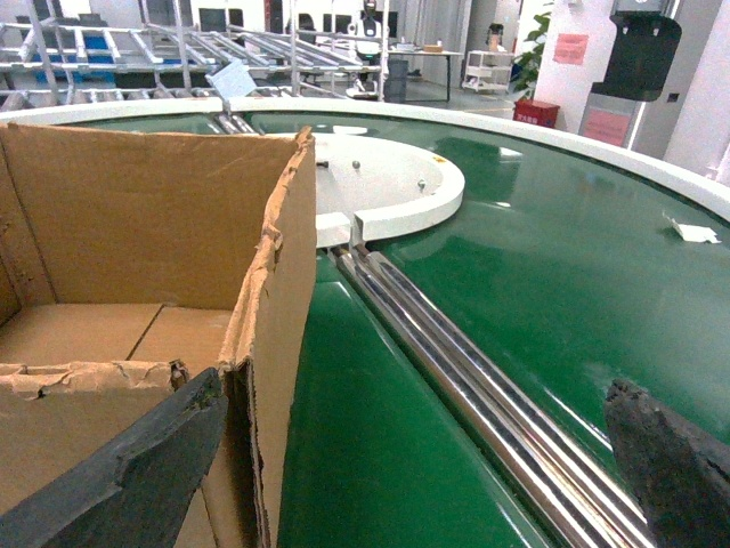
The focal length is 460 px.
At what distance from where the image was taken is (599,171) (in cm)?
113.2

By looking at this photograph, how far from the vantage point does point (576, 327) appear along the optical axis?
548 mm

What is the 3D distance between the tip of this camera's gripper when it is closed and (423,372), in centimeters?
36.9

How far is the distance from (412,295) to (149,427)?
1.669 feet

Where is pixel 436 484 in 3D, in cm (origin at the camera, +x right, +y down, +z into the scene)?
(4.9, 15.4, 34.7)

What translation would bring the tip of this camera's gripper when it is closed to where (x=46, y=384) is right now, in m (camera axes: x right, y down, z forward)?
(-0.101, 0.006, 0.027)

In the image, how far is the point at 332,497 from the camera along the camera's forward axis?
33.3 centimetres

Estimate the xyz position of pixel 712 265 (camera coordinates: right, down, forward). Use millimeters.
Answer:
(552, -29, 733)

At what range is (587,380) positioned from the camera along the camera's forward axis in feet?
1.510

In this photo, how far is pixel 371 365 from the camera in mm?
463

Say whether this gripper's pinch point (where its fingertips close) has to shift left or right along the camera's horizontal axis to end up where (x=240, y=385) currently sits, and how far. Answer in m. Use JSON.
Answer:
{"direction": "left", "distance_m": 0.051}

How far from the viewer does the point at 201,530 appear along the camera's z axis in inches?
5.97

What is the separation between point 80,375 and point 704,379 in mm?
564

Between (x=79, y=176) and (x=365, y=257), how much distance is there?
14.17 inches

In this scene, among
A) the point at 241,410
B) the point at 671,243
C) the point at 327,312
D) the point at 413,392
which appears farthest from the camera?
the point at 671,243

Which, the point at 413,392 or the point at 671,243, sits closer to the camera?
the point at 413,392

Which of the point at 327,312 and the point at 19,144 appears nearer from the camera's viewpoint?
the point at 19,144

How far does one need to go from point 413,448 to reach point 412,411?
0.133 feet

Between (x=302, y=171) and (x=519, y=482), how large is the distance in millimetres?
290

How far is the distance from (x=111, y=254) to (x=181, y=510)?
437 mm

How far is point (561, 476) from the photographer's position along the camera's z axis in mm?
353

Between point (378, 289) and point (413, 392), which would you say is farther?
point (378, 289)

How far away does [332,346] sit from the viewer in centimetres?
48.3

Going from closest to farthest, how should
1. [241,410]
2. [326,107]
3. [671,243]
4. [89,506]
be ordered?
[89,506] < [241,410] < [671,243] < [326,107]

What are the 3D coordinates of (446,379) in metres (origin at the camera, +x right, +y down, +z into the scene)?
(0.073, 0.094, 0.445)

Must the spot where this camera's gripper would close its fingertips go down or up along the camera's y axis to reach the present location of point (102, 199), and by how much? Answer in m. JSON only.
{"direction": "up", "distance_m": 0.102}

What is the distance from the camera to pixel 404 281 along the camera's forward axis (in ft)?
1.987
